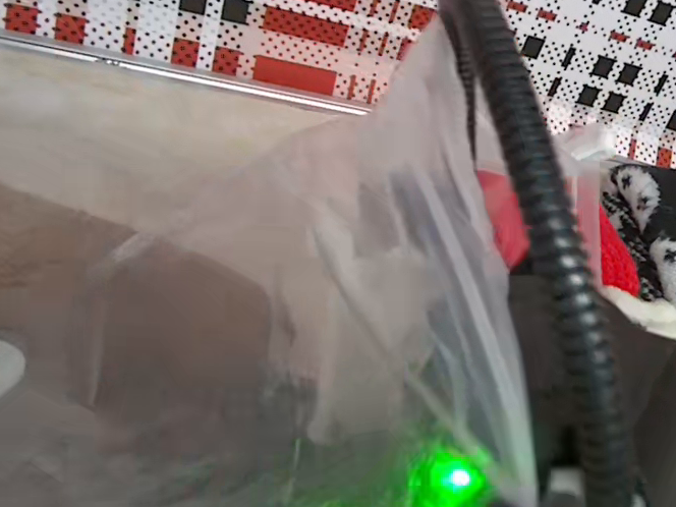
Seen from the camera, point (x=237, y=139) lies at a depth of 52 centimetres.
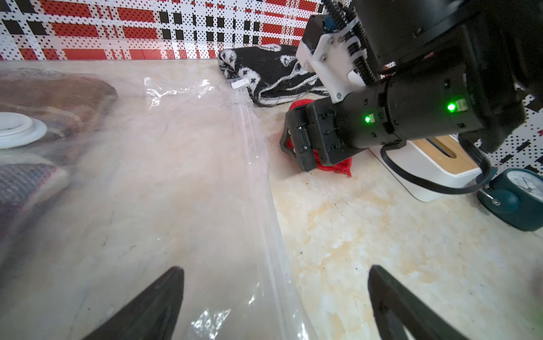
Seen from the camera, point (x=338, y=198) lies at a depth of 28 centimetres.
